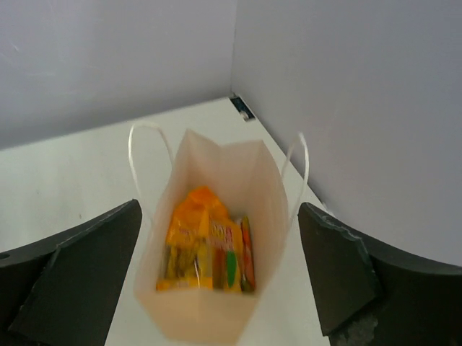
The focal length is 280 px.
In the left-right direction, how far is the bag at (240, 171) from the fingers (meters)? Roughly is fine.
0.02 meters right
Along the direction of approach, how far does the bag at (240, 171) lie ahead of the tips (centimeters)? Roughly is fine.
18 centimeters
